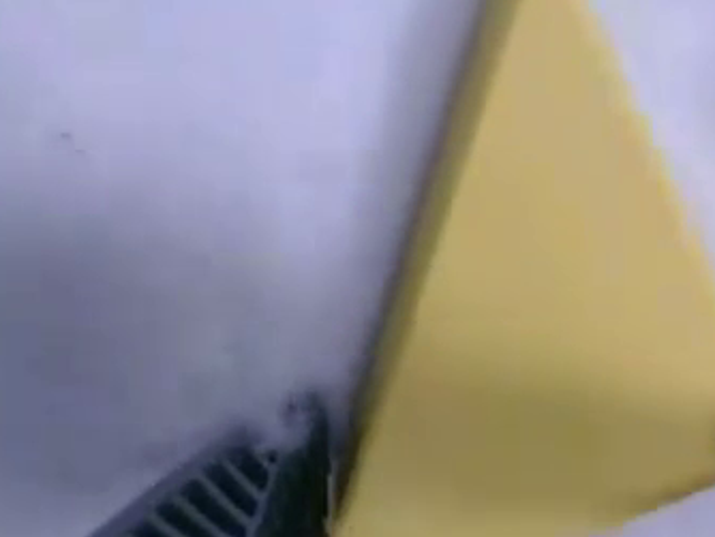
Seen from the camera, the spot at pixel x=647, y=495 lies at a depth of 12.8 cm.
Seen from the camera, the spot at pixel x=377, y=495 lies at a depth of 12.3 cm.
Seen from the camera, the spot at pixel x=549, y=159 lies at a depth of 10.6 cm.
